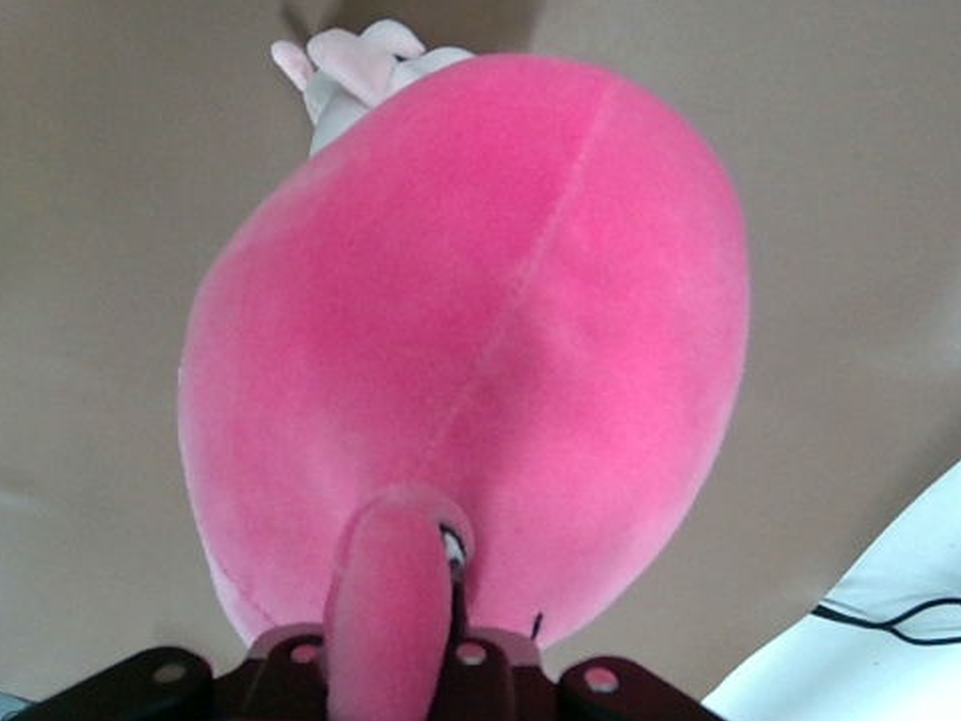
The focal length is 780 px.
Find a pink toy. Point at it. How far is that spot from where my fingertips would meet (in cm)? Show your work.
Where the fingertips would meet: pixel (407, 630), depth ≈ 16.4 cm
Pink toy: pixel (465, 339), depth ≈ 14.8 cm
Ahead = object depth - fingertip depth = 14.8 - 16.4 = -1.6 cm
Right of the fingertips ≈ 1.2 cm
Down from the fingertips ≈ -6.2 cm
Straight-line distance = √(ahead² + right² + down²) = √((-1.6)² + 1.2² + (-6.2)²) = 6.5 cm
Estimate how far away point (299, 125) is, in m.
0.530
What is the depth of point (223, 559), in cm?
15.0
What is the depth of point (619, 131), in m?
0.170
